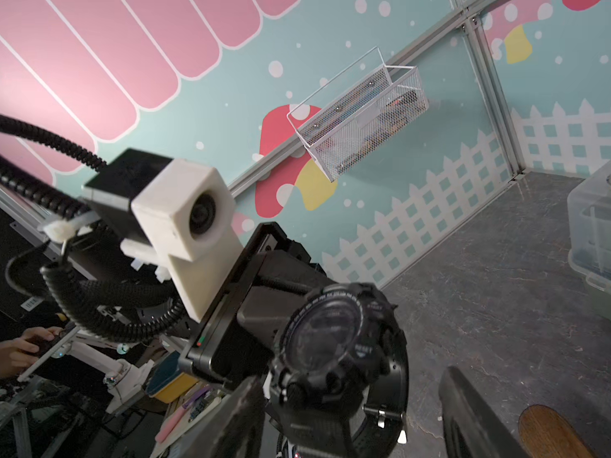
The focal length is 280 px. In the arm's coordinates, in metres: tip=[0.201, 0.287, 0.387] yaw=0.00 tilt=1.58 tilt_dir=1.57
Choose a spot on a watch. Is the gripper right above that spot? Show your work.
Watch: at (333, 339)
Spot straight below the gripper: (349, 399)
Error right in the image ≈ -0.003 m
Error up in the image ≈ 0.021 m
Image right, in the arm's axes = (cos(yaw), sin(yaw)) = (cos(0.00), sin(0.00)) = (1.000, 0.000)
Image up, in the arm's axes = (-sin(yaw), cos(yaw)) = (0.000, 1.000)
Move = error right · image right + error up · image up = -0.003 · (1.000, 0.000) + 0.021 · (0.000, 1.000) = (-0.003, 0.021) m
Target = tip + move = (0.201, 0.287) + (-0.003, 0.021) = (0.198, 0.308) m
Distance to move = √((-0.003)² + 0.021²) = 0.021 m
Lined up (within 0.02 m)? 0.021 ≥ 0.02, so no
